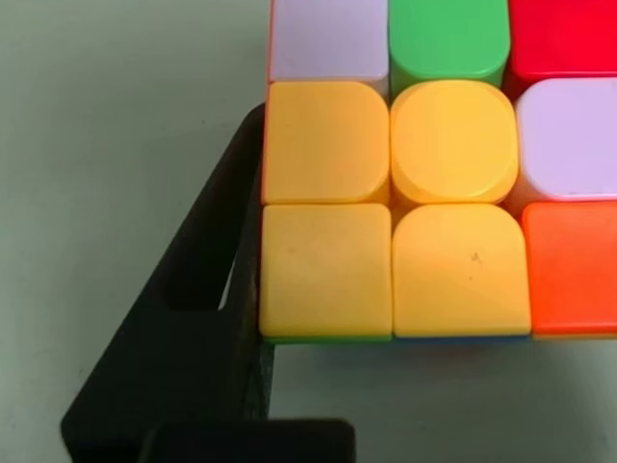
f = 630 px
breadth of the cube located at <454, 155> = 0.02 m
camera-to-cube located at <454, 155> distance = 0.10 m
